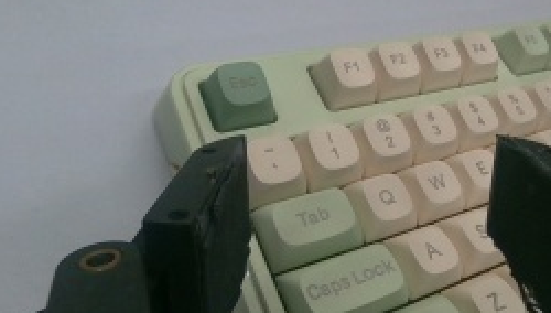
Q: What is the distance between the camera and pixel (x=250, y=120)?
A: 145 millimeters
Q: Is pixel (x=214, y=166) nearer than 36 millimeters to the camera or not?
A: No
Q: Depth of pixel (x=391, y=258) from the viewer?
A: 123 millimeters
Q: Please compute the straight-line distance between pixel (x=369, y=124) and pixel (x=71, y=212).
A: 95 millimeters
